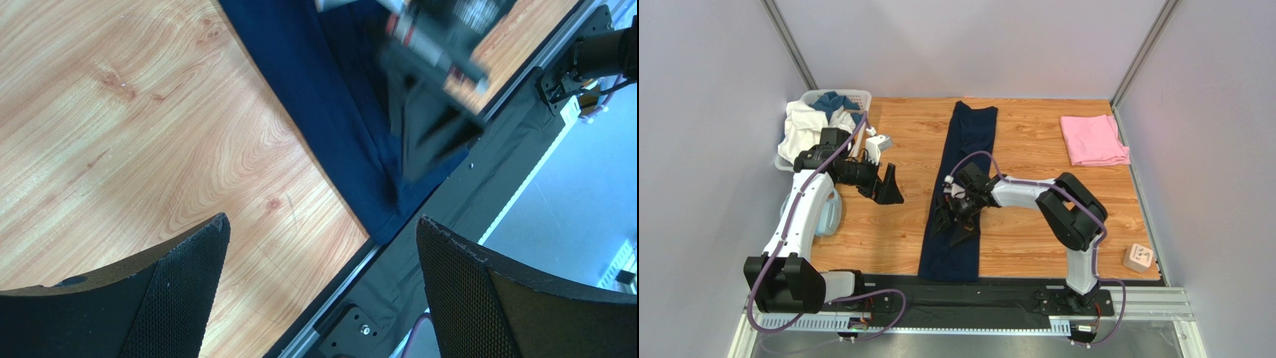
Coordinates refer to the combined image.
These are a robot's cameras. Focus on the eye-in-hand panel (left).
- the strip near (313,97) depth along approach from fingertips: 19.6 cm.
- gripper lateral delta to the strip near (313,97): Left by 1.0 cm.
